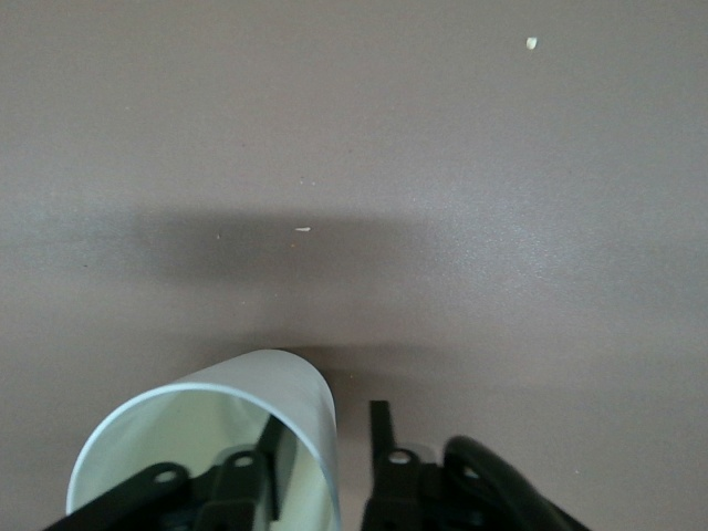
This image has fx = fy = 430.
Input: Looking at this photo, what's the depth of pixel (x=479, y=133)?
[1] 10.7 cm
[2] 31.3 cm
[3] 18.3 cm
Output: [3] 18.3 cm
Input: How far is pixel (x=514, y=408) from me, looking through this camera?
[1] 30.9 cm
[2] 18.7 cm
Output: [2] 18.7 cm
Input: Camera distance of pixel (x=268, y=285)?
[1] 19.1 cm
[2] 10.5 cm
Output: [1] 19.1 cm
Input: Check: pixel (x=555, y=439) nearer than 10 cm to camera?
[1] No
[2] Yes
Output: [1] No
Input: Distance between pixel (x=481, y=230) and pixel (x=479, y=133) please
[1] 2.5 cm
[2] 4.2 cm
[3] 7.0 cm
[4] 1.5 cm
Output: [2] 4.2 cm
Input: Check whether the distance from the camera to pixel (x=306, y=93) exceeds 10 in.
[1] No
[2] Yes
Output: [1] No
